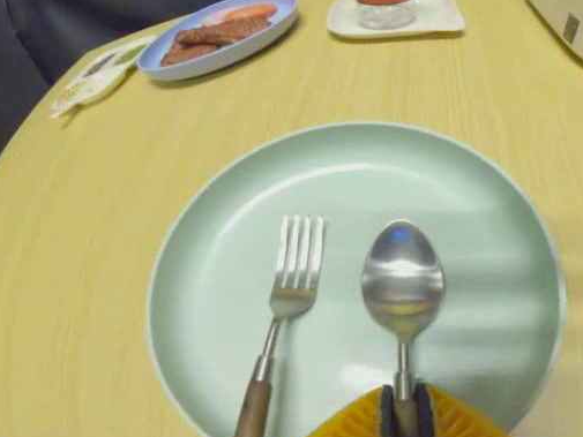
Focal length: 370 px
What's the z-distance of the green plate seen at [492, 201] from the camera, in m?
~0.173 meters.
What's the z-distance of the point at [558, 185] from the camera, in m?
~0.183 meters.
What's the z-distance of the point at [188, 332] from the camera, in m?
~0.195 meters.
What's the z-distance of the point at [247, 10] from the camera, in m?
~0.423 meters.
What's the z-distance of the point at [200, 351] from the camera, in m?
~0.188 meters.
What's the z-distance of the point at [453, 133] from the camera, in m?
~0.231 meters.
